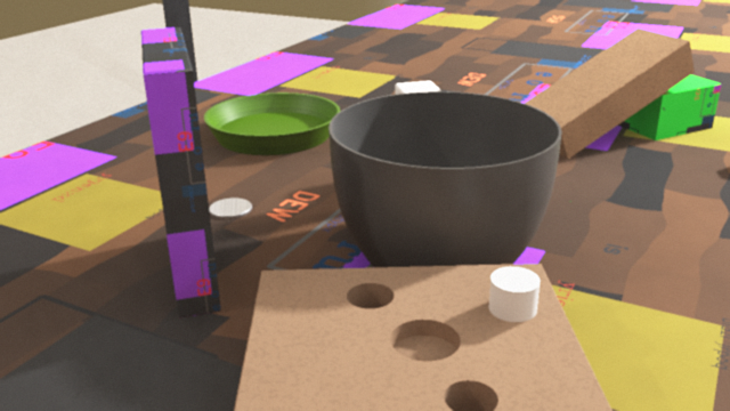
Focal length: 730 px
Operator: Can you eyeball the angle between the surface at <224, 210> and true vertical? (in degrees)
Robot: Approx. 88°.
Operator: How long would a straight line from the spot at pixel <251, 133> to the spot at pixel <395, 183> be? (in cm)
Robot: Approx. 24 centimetres.
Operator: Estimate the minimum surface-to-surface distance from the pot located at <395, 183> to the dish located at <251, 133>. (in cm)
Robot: Approx. 10 centimetres.
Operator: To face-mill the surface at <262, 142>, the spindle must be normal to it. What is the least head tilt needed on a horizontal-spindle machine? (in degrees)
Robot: Approx. 24°.
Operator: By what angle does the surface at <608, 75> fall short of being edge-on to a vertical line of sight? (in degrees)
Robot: Approx. 67°.
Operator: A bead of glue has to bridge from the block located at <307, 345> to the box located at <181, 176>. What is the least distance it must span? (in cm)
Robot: Approx. 2 centimetres.
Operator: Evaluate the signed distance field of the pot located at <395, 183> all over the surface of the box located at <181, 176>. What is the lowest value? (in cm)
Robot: Approx. 6 centimetres.
